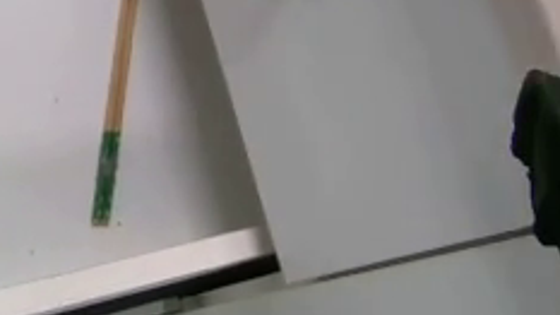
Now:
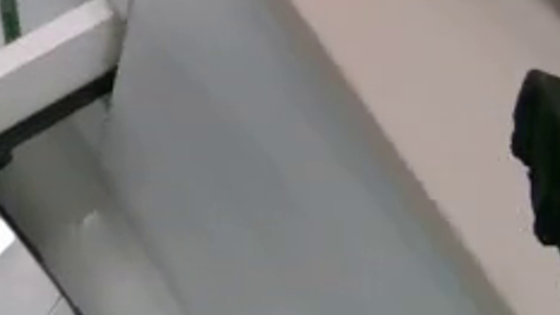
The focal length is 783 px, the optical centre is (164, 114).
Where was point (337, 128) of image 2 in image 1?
out of view
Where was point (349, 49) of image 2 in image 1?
out of view
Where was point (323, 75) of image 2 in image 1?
out of view
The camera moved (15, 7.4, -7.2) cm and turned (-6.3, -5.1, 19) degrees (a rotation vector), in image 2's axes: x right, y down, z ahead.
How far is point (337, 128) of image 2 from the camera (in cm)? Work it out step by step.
Same point in image 1: out of view, so can't triangulate
Estimated depth ~ 29.9 cm
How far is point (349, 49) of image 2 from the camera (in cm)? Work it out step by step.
Same point in image 1: out of view, so can't triangulate
Estimated depth ~ 25.7 cm
